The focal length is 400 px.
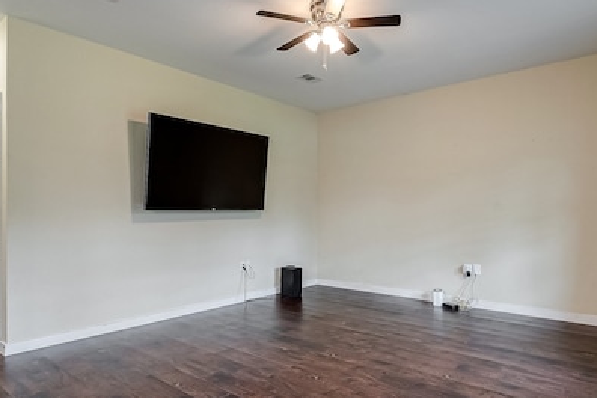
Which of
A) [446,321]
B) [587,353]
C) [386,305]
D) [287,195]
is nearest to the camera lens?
[587,353]

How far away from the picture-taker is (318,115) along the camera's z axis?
6.40 meters

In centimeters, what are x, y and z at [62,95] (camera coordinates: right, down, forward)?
(-206, -90, 346)

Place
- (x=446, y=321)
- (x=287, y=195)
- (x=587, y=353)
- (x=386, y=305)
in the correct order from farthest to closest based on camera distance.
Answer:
(x=287, y=195), (x=386, y=305), (x=446, y=321), (x=587, y=353)

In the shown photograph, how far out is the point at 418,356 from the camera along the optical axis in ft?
10.3

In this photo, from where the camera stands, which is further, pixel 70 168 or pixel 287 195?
pixel 287 195

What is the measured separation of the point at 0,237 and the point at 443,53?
4298 mm

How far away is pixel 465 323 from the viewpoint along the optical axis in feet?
13.4

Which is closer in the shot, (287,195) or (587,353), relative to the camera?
(587,353)

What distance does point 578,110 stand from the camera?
13.8 ft

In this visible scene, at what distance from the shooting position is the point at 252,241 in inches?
206

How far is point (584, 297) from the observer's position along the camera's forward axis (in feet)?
13.4

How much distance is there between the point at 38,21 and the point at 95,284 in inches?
89.9

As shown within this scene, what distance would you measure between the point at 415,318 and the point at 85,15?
418cm

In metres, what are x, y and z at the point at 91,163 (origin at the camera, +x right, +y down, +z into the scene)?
(-1.91, -0.32, 3.63)

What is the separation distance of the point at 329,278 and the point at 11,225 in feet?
14.0

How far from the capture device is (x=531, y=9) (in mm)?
3154

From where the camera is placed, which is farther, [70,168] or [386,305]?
[386,305]

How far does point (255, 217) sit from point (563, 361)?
3.59 meters

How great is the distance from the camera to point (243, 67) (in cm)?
430

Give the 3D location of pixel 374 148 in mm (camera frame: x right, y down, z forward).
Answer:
(1085, -713, 5741)

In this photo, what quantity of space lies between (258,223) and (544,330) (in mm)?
3415

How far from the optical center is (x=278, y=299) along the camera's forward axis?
17.0 feet
